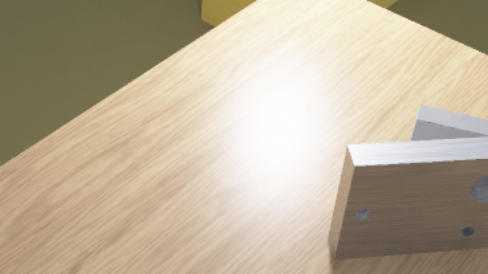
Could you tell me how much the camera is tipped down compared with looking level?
around 42°
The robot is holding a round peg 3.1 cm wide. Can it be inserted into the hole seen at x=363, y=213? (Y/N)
N
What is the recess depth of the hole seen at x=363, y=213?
around 0.7 cm
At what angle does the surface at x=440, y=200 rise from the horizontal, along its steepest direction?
around 90°
